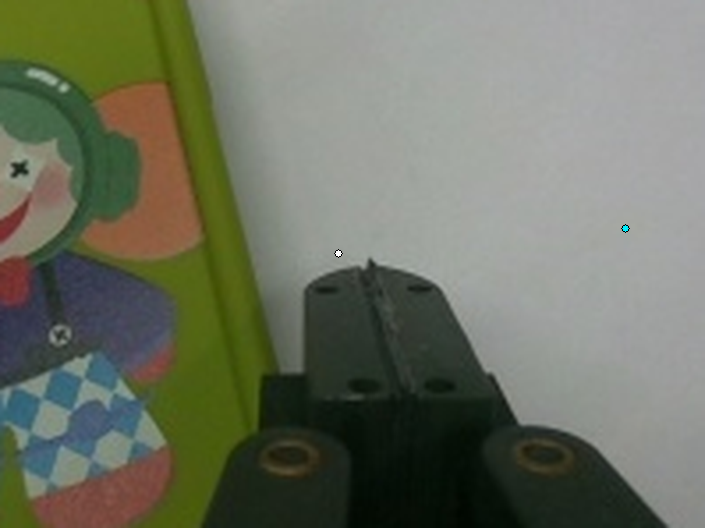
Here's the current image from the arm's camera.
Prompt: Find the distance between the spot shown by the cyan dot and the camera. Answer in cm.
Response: Looks like 12.9 centimetres.

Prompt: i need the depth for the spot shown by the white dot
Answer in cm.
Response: Close to 12.5 centimetres.

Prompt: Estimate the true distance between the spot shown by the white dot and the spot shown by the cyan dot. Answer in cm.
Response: Roughly 4.7 centimetres in a straight line.

